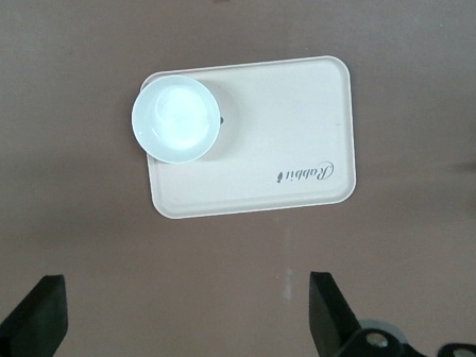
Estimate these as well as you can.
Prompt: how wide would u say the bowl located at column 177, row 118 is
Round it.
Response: Something like 12 cm.

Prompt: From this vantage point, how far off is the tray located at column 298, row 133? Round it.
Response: Depth: 61 cm.

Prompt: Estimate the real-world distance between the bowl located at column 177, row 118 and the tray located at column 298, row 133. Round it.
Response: 18 cm or so.

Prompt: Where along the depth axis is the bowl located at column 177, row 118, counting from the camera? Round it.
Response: Around 59 cm.

